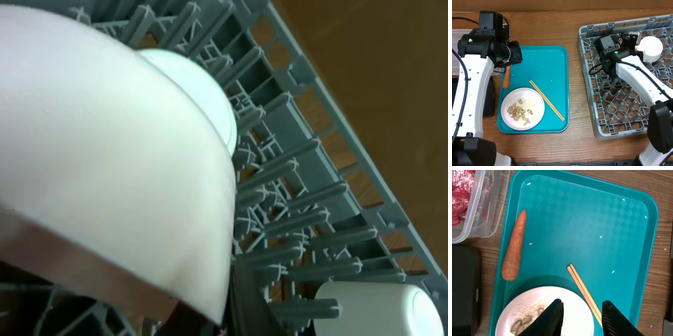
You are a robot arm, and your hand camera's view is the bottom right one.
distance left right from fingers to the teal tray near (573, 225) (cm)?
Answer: left 1.9
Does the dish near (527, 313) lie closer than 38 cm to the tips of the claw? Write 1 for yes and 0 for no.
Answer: 1
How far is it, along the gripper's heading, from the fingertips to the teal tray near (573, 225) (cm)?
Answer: 22.0
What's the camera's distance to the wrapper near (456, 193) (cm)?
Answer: 22.0
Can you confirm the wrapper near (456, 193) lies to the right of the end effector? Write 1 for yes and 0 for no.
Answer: 0
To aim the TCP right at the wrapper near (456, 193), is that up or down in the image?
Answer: up
